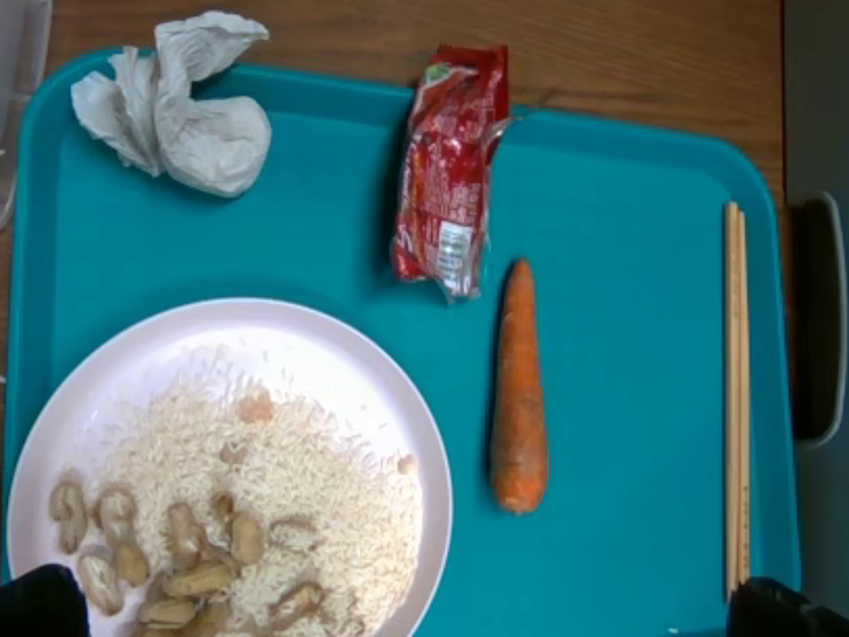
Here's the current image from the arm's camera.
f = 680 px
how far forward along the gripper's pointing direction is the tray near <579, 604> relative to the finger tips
0.197m
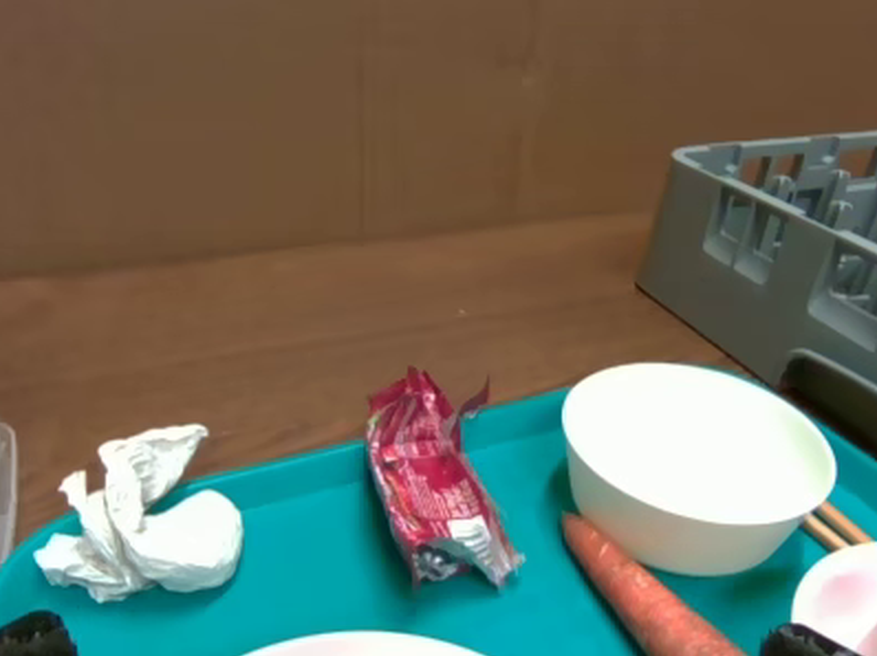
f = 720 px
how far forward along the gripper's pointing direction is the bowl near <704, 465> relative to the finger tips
0.233m
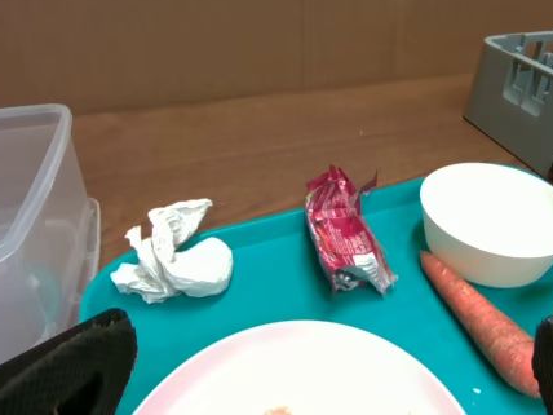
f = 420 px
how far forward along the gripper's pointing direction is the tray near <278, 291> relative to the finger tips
0.173m
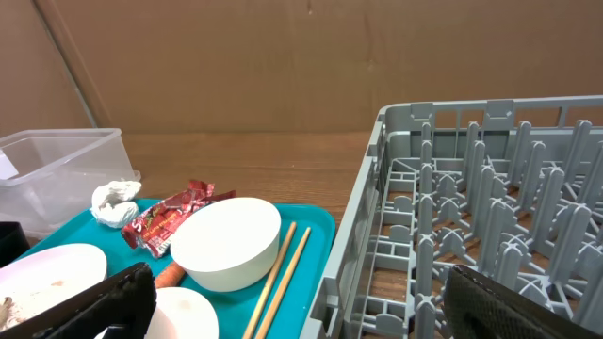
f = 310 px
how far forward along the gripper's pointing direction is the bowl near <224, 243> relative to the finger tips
0.192m
